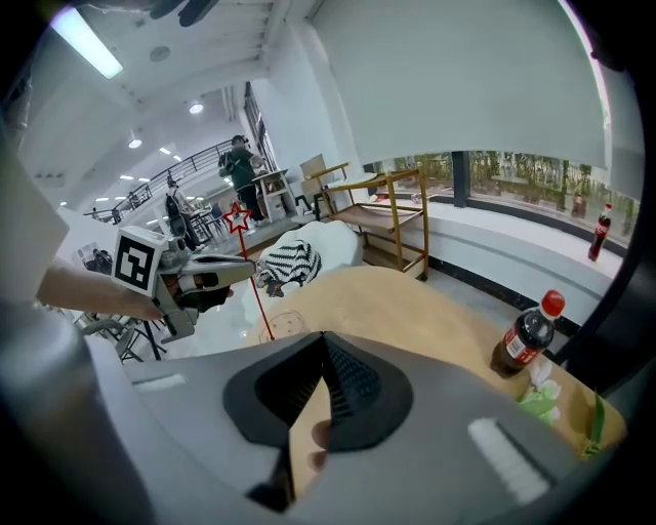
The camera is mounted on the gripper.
### Checking: how far is the point at x=398, y=187 from the point at x=323, y=214 (metres)?
0.80 metres

### Along the optical axis, what's the offset from the point at x=422, y=261 to the point at x=401, y=161 (metres)?
0.33 metres

### So how far away from us is the point at x=265, y=120 in this picture (metres)?
2.40 metres

### what is distance of the point at x=398, y=187 to the camera
I need it in metres.
1.37 metres

### Does the point at x=452, y=275 fall at a range of less than 0.6 metres from the camera?
nope

